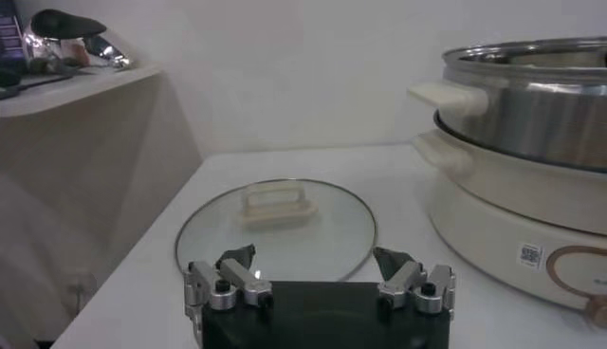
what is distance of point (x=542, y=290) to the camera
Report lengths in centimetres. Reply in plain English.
From where the picture was taken, point (x=542, y=290) is about 29.5cm away.

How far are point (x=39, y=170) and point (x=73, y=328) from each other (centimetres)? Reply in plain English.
Point (x=73, y=328) lies at a distance from point (x=39, y=170) of about 64.4cm.

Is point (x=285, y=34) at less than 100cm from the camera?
Yes

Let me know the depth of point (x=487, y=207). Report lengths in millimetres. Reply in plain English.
The depth of point (x=487, y=207) is 313mm.

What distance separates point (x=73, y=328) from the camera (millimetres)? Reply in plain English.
From the viewpoint of this photo, point (x=73, y=328) is 318mm away.

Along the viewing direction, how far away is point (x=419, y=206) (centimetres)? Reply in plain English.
Looking through the camera, point (x=419, y=206) is about 47.5cm away.

